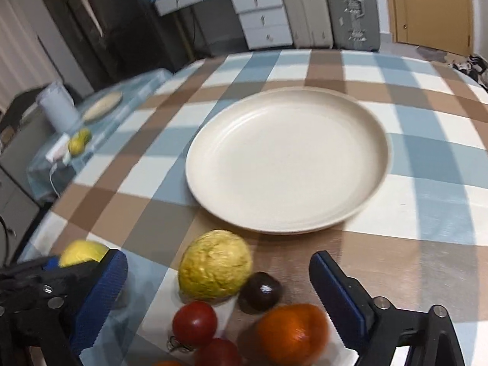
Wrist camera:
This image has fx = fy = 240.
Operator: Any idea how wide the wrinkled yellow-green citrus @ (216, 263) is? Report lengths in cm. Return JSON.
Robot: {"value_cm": 4.7}
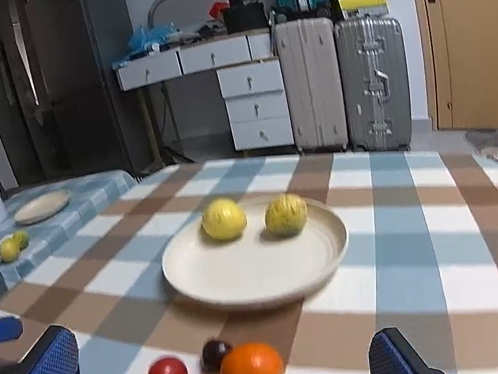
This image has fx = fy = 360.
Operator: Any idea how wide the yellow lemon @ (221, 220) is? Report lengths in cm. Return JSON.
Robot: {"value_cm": 5.2}
